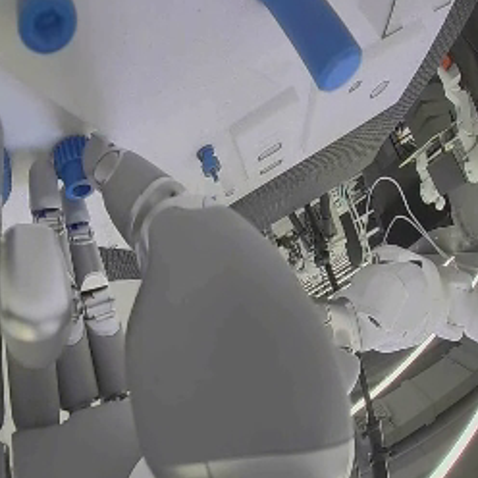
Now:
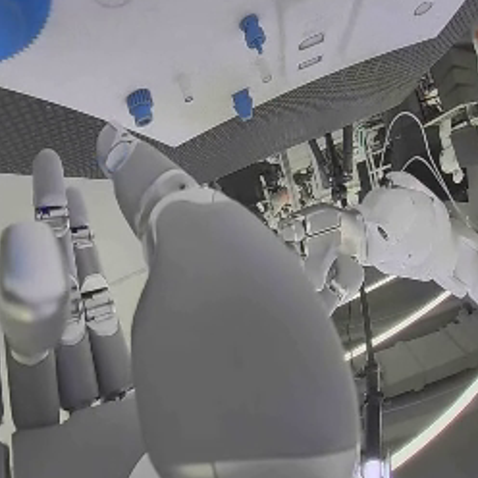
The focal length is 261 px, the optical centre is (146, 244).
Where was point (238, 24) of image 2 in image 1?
[194, 155]
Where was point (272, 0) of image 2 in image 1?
[225, 129]
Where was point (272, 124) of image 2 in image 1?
[246, 215]
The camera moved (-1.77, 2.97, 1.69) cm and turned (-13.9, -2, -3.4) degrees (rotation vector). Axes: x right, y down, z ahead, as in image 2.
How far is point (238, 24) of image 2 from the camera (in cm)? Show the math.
Same point in image 1: (194, 155)
Lens distortion: too large to triangulate
Depth by eye ~ 15.0 cm
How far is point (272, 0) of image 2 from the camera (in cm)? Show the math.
Same point in image 1: (225, 129)
Lens distortion: too large to triangulate
Depth by eye ~ 13.1 cm
